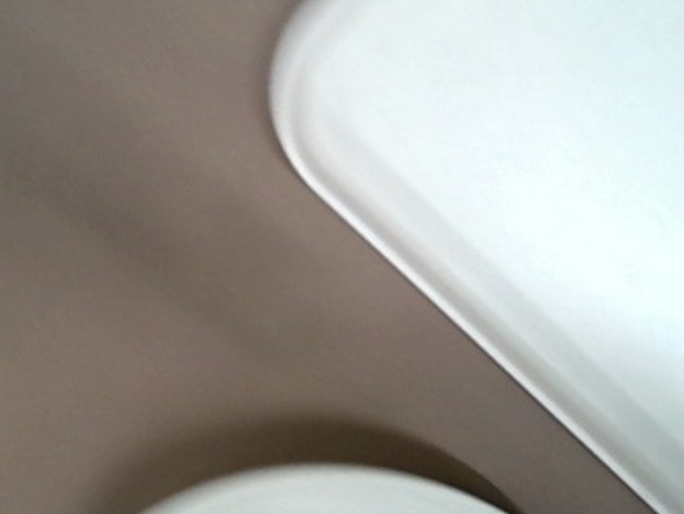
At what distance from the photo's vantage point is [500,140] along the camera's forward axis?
233mm

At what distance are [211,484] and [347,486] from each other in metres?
0.05

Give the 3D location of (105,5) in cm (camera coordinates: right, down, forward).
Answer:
(-6.8, -7.3, 22.6)

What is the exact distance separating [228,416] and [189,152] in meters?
0.09

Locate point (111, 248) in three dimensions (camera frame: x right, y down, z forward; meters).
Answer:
(-0.072, -0.003, 0.241)

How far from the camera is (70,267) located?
242mm

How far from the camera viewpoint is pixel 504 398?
0.838 ft

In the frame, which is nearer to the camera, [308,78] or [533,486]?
[308,78]

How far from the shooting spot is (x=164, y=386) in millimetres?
252

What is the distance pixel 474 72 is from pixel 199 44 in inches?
3.09

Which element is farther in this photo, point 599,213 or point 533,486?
point 533,486

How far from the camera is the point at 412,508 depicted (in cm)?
25.4

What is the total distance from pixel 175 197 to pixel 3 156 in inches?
2.13

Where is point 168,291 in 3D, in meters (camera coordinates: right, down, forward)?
(-0.054, 0.011, 0.245)

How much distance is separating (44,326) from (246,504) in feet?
0.29

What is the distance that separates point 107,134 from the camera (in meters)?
0.23

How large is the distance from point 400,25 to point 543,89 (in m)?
0.04

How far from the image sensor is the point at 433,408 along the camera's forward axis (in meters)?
0.26

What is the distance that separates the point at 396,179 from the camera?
23.5cm

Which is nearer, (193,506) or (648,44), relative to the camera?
(648,44)

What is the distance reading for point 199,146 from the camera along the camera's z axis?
9.28 inches
